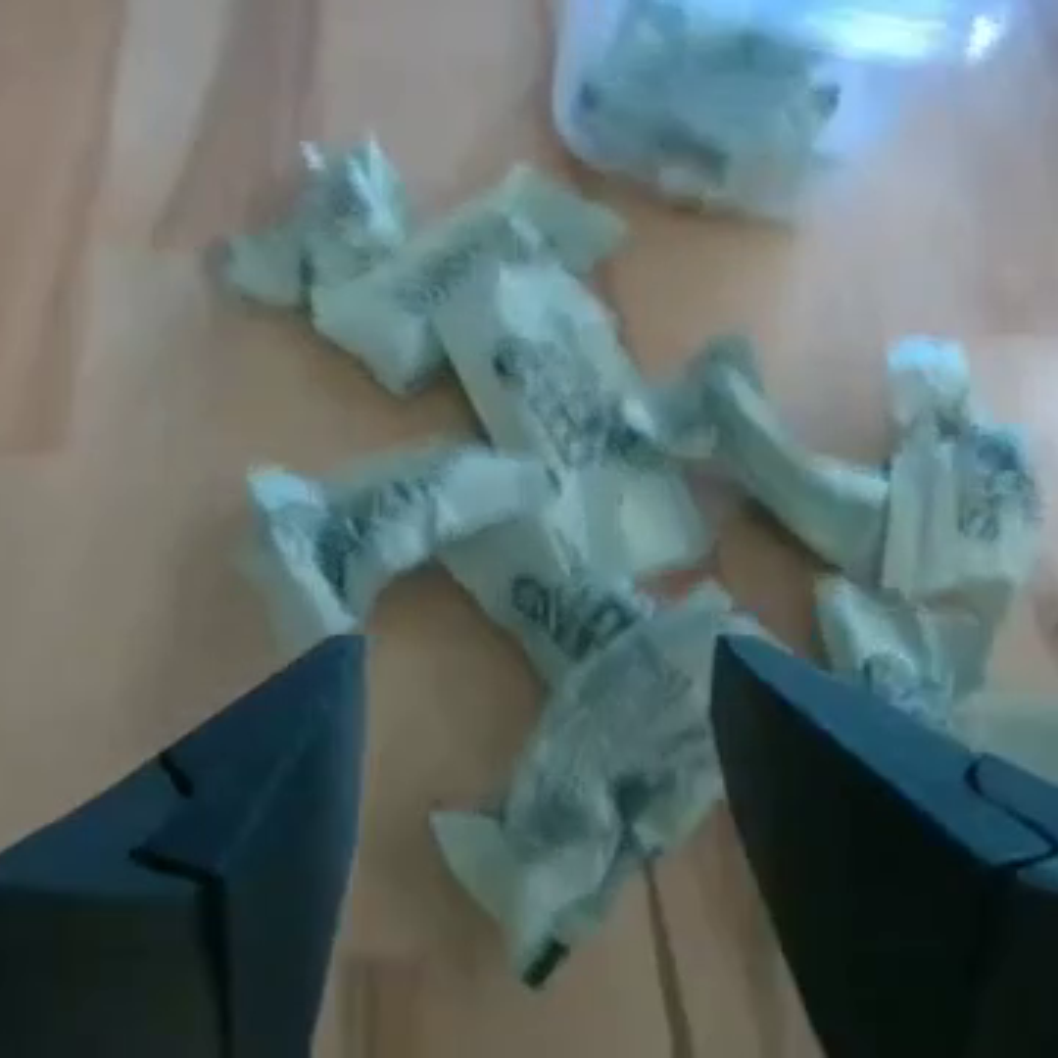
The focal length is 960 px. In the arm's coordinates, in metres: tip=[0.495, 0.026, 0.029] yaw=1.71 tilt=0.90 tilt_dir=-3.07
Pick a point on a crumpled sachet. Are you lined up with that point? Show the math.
Crumpled sachet: at (586, 771)
Spot straight below the gripper: (527, 759)
Gap right in the image ≈ 0.009 m
Gap up in the image ≈ -0.001 m
Image right, in the arm's axes = (cos(yaw), sin(yaw)) = (cos(1.71), sin(1.71)) = (-0.139, 0.990)
Image up, in the arm's axes = (-sin(yaw), cos(yaw)) = (-0.990, -0.139)
Move = gap right * image right + gap up * image up = 0.009 * (-0.139, 0.990) + (-0.001) * (-0.990, -0.139) = (0.000, 0.009) m
Target = tip + move = (0.495, 0.026) + (0.000, 0.009) = (0.495, 0.035) m
Distance to move = sqrt(0.000^2 + 0.009^2) = 0.009 m
Lined up (within 0.02 m)? 0.009 < 0.02, so yes
